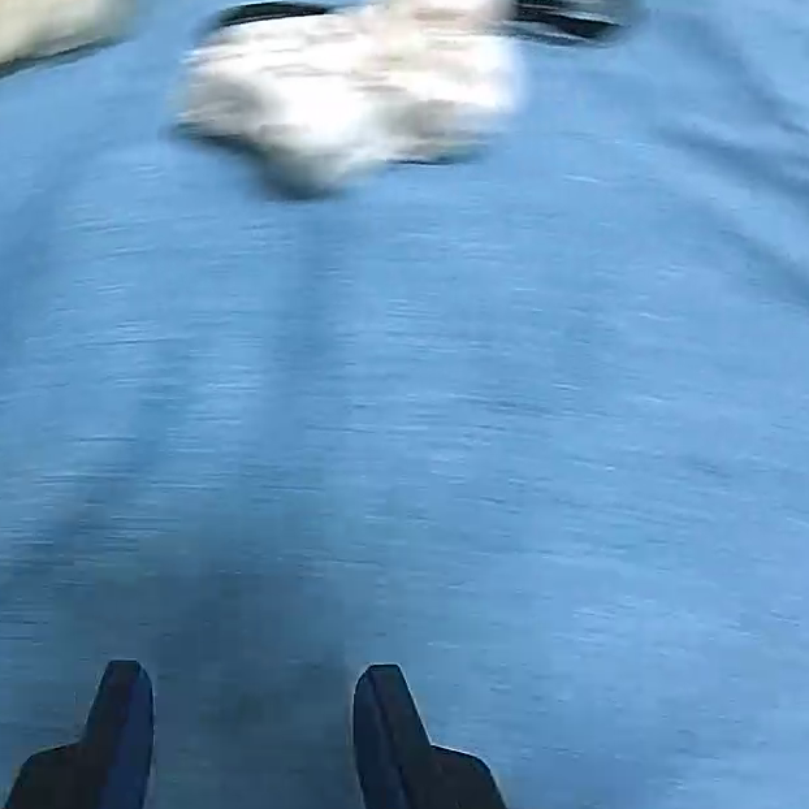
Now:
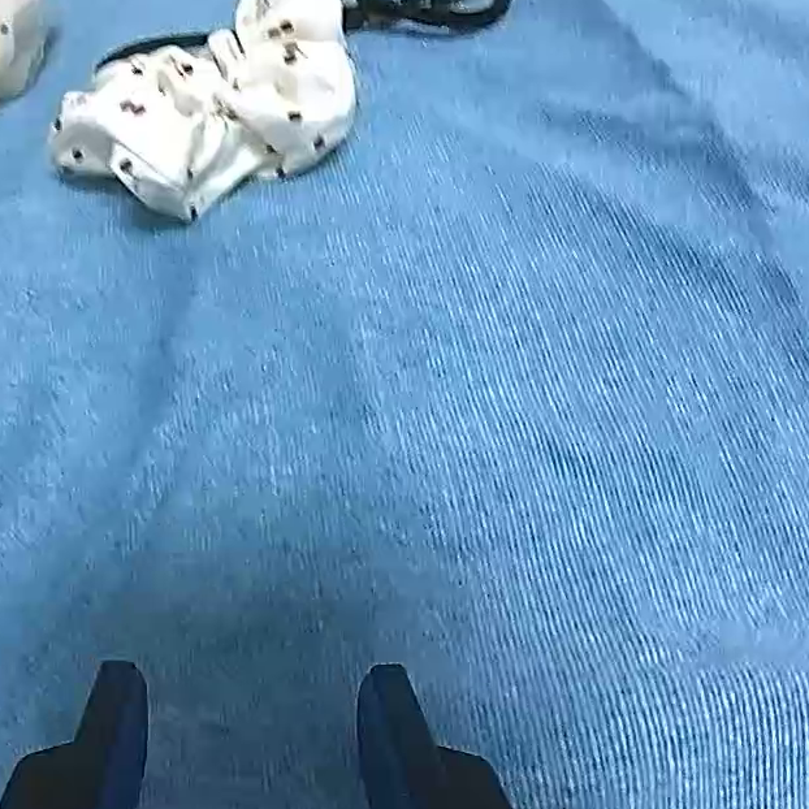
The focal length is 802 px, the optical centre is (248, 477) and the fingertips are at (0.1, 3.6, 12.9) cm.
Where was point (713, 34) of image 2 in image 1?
out of view
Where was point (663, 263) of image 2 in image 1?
[787, 294]
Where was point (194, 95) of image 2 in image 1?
[332, 68]
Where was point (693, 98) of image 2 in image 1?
out of view
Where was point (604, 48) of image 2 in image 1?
[723, 79]
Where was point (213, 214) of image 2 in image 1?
[354, 189]
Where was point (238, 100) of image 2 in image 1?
[385, 79]
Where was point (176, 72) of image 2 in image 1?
[309, 42]
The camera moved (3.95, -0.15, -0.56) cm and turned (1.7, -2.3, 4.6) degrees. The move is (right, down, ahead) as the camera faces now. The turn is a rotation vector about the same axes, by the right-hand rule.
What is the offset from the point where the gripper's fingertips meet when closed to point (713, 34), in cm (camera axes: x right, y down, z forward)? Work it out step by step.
Match in image 1: out of view, so can't triangulate
Depth: about 19.2 cm
Right of the camera: about 14.6 cm
Down from the camera: about -13.9 cm
From the fingertips = (right, down, depth) - fingertips = (14.6, -13.9, 19.2) - (0.1, 3.6, 12.9) = (14.5, -17.5, 6.3) cm
Is that point where the fingertips would close? no
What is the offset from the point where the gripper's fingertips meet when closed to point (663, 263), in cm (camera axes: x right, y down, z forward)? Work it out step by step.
Match in image 1: (787, 294)
Lens distortion: too large to triangulate
Depth: about 16.4 cm
Right of the camera: about 9.7 cm
Down from the camera: about -5.0 cm
From the fingertips = (right, down, depth) - fingertips = (9.7, -5.0, 16.4) - (0.1, 3.6, 12.9) = (9.6, -8.6, 3.5) cm
Is that point where the fingertips would close? no
